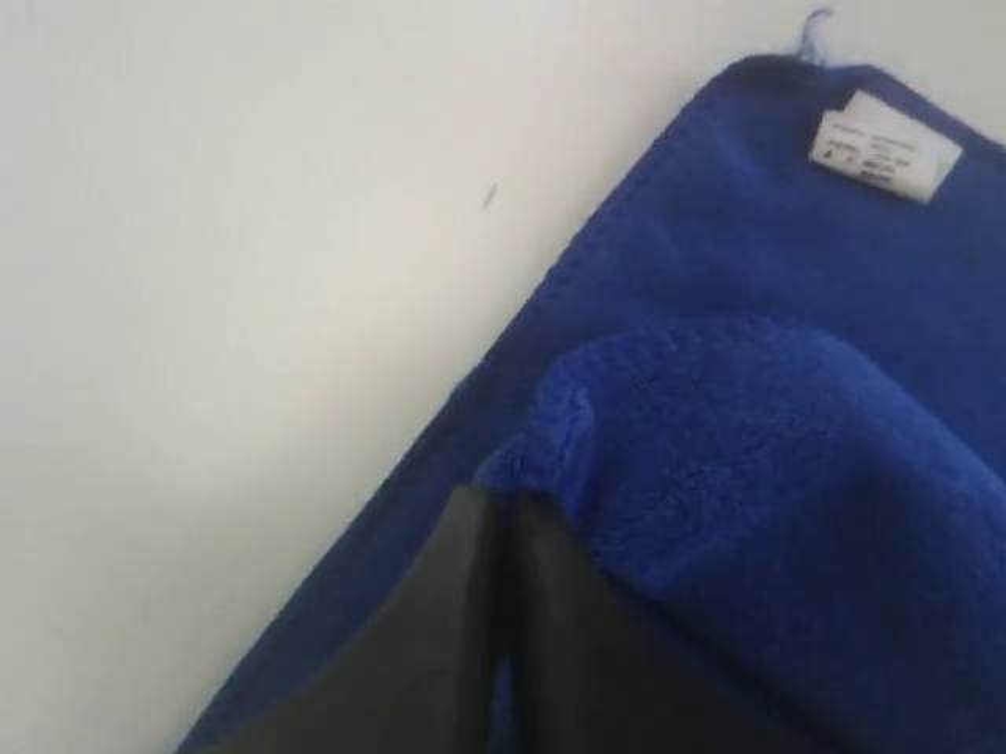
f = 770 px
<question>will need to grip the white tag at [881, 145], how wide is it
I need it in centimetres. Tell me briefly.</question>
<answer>Looks like 1.9 centimetres.</answer>
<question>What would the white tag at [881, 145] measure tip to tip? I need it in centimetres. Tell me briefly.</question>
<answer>3.0 centimetres or so.</answer>
